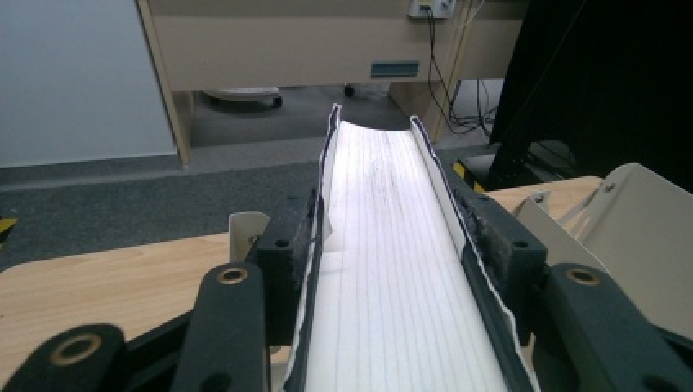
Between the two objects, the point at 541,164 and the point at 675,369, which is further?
the point at 541,164

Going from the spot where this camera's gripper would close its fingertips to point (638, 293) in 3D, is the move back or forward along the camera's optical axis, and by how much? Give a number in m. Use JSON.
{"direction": "forward", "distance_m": 0.168}

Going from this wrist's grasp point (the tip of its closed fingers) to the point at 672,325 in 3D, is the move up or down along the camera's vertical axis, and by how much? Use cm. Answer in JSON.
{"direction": "down", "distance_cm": 9.1}

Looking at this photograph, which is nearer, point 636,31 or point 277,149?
point 636,31

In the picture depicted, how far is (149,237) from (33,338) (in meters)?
0.99

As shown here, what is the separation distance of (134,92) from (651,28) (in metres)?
1.68

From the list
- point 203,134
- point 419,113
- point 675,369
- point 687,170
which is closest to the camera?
point 675,369

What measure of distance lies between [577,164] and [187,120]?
5.381 feet

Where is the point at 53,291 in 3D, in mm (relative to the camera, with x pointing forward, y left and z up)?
(332, 276, -91)

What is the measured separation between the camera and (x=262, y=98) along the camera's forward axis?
1.89 meters

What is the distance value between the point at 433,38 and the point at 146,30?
1.09 metres

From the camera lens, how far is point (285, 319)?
7.5 cm

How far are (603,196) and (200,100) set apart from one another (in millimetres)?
2058

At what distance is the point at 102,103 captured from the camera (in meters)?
1.30

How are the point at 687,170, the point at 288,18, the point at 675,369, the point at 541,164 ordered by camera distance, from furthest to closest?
the point at 541,164, the point at 288,18, the point at 687,170, the point at 675,369

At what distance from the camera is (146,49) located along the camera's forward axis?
4.030 ft

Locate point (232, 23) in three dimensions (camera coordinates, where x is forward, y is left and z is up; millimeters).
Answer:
(1244, 396, 608)

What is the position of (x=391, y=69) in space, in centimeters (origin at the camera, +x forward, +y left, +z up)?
(151.8, -20.0, 54.2)

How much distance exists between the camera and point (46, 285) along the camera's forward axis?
0.34m

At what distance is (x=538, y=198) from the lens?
259 mm

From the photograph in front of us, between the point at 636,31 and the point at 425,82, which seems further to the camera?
the point at 425,82

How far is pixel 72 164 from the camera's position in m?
1.41

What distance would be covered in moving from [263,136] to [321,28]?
2.046 feet

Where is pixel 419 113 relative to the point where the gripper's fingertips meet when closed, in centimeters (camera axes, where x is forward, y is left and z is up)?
(175.4, -38.1, 43.9)

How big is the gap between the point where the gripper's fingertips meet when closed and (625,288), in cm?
29.2

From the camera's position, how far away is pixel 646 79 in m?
1.03

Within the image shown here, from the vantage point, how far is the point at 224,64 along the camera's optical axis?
132.4 cm
